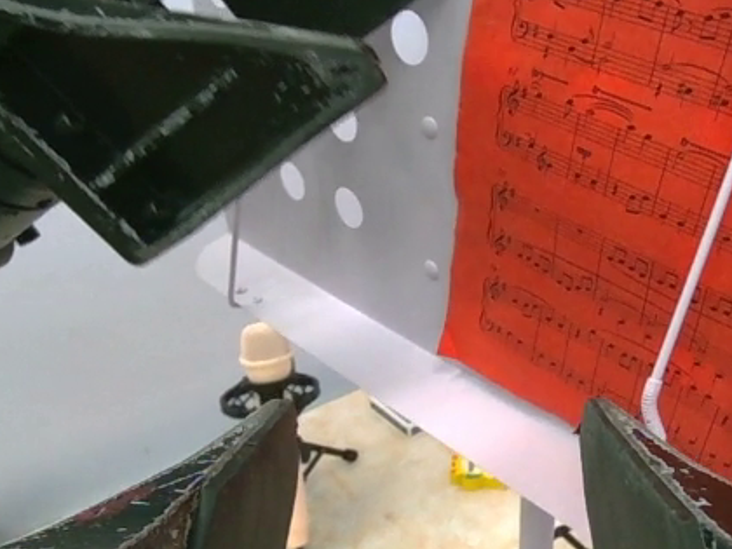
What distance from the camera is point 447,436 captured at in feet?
1.003

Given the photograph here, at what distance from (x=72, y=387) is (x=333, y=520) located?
35.1cm

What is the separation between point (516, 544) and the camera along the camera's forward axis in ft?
2.672

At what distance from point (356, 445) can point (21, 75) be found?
2.777ft

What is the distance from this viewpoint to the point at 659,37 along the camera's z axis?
0.667 feet

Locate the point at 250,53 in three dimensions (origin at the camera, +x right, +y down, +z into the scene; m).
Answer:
(-0.026, -0.052, 0.183)

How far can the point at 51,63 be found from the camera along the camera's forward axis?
0.193m

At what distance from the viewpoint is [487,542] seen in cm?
81.9

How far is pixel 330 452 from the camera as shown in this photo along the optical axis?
3.157 feet

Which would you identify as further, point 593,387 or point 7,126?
point 593,387

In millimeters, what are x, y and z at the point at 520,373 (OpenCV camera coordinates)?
(63, 41, 300)

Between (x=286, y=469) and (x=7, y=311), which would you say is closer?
(x=286, y=469)

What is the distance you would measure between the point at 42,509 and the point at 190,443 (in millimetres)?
192

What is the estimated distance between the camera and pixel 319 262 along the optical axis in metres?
0.392

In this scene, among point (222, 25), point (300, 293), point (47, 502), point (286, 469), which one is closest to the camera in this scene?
point (286, 469)

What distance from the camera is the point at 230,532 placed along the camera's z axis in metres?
0.103

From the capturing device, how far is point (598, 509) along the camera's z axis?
126 mm

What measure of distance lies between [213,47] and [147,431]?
2.966 feet

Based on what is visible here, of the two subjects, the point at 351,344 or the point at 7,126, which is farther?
the point at 351,344

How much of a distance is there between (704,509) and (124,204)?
0.162m

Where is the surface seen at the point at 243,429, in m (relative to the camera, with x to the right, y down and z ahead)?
(-0.020, 0.026, 0.126)

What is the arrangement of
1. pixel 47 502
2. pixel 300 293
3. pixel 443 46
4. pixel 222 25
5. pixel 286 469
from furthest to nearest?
pixel 47 502 → pixel 300 293 → pixel 443 46 → pixel 222 25 → pixel 286 469

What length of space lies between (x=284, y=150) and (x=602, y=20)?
100mm
